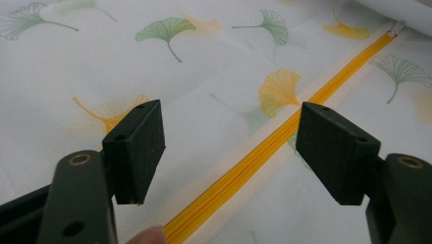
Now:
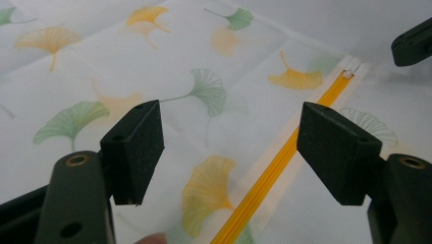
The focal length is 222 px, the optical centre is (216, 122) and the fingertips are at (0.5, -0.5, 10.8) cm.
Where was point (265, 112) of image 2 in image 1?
[321, 49]
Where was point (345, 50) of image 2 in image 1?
[391, 15]
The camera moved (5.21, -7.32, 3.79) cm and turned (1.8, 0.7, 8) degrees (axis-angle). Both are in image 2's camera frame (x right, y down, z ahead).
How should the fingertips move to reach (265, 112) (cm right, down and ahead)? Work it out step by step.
Match in image 1: (321, 49)
Lens distortion: small
Corrected for the turn = (321, 49) rotated by (-1.8, -0.7, -8) degrees = (306, 44)
Shift in y = 44 − 112 = -68 px
Pixels from centre = 44 − 122 = -78 px
Depth = (focal length × move down − pixels from centre × move ahead) / shift = (222 × (-7.32) − (-78) × 3.79) / (-68) = (-1625.04 − (-295.62)) / (-68) = -1329.42 / (-68) = 19.6 cm
Right of the camera = (x − centre x) × depth / focal length = (265 − 216) × 19.6 / 222 = 4.3 cm
Down from the camera = (y − centre y) × depth / focal length = (112 − 122) × 19.6 / 222 = -0.9 cm
Offset = (right, down, depth) − fingertips = (4.3, -0.9, 19.6) − (0.5, -0.5, 10.8) = (3.8, -0.4, 8.8) cm
Between the fingers? no
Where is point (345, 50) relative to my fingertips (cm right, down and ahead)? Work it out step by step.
Match in image 1: (391, 15)
Lens distortion: small
Corrected for the turn = (391, 15) rotated by (-1.8, -0.7, -8) degrees = (368, 2)
Shift in y = 2 − 50 = -48 px
Pixels from centre = 2 − 122 = -120 px
Depth = (focal length × move down − pixels from centre × move ahead) / shift = (222 × (-7.32) − (-120) × 3.79) / (-48) = (-1625.04 − (-454.8)) / (-48) = -1170.24 / (-48) = 24.4 cm
Right of the camera ≈ 14.4 cm
Down from the camera ≈ -7.9 cm
Offset = (right, down, depth) − fingertips = (14.4, -7.9, 24.4) − (0.5, -0.5, 10.8) = (13.9, -7.4, 13.6) cm
Between the fingers? no
